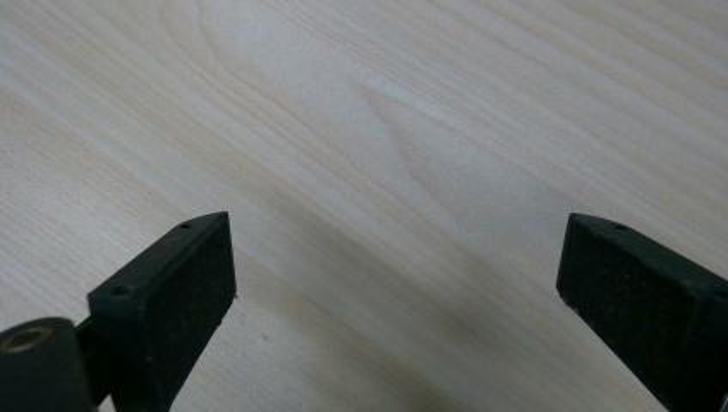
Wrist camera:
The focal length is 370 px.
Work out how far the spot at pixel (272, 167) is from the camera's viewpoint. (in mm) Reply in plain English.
Estimated at 129 mm.

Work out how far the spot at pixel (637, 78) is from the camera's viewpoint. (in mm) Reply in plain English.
Estimated at 131 mm.

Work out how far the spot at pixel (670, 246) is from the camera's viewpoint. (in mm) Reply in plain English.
Estimated at 124 mm.

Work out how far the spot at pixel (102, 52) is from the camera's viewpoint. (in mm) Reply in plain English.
Estimated at 136 mm.

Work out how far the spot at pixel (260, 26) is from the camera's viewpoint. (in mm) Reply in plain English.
Estimated at 136 mm.

